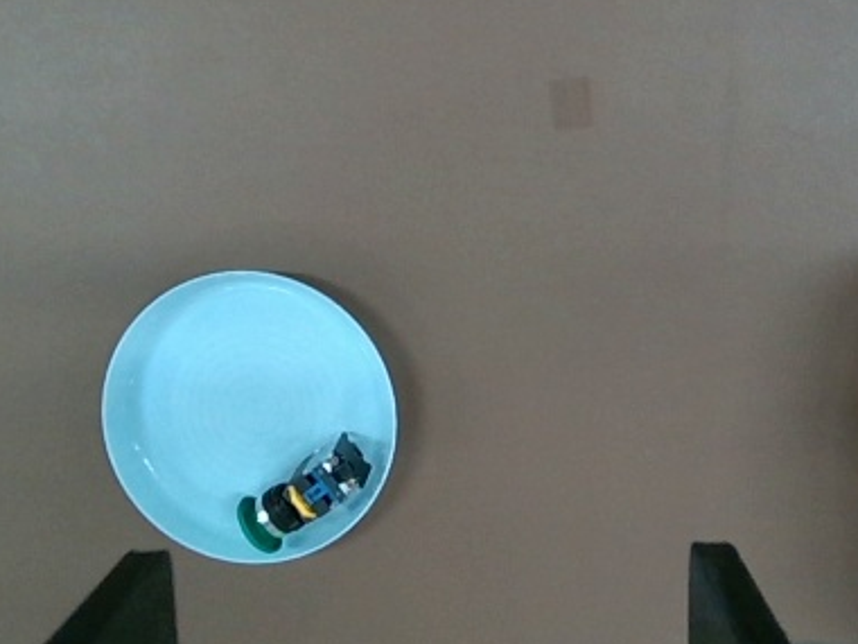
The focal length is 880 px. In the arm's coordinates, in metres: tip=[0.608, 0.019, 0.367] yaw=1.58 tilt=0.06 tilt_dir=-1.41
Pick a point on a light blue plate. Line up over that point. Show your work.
Light blue plate: at (242, 371)
Spot straight below the gripper: (514, 274)
Offset right in the picture ≈ -0.173 m
Offset up in the picture ≈ -0.058 m
Picture right, in the arm's axes = (cos(yaw), sin(yaw)) = (cos(1.58), sin(1.58)) = (-0.009, 1.000)
Picture up, in the arm's axes = (-sin(yaw), cos(yaw)) = (-1.000, -0.009)
Move = offset right × picture right + offset up × picture up = -0.173 × (-0.009, 1.000) + (-0.058) × (-1.000, -0.009) = (0.060, -0.172) m
Goal = tip + move = (0.608, 0.019) + (0.060, -0.172) = (0.668, -0.153) m
Distance to move = √(0.060² + (-0.172)²) = 0.182 m
Lined up already (within 0.02 m)? 0.182 ≥ 0.02, so no
